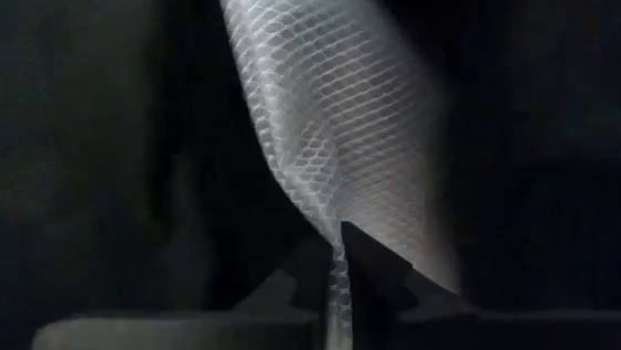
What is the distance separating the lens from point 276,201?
14.8cm

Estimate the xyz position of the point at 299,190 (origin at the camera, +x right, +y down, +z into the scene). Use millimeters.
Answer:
(-4, 5, 116)

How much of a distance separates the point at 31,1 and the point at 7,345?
0.12 metres

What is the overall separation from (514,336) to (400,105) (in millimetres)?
102

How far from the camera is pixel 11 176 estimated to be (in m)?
0.12

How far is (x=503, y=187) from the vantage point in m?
0.14

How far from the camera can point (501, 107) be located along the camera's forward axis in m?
0.14

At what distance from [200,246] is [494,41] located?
14.4 centimetres

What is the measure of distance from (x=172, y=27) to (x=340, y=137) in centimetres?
8.3

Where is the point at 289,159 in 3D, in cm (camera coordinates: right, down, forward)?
(-0.7, -0.5, 11.8)

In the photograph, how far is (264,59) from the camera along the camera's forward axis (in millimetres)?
115

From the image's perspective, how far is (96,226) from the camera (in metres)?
0.13

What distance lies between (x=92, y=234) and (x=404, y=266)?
0.363 feet

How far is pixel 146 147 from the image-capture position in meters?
0.14

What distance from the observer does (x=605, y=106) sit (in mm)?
141

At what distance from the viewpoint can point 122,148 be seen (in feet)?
0.44

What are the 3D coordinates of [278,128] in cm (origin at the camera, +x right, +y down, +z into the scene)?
(-1.0, -1.5, 11.7)

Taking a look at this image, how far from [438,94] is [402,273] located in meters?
0.09
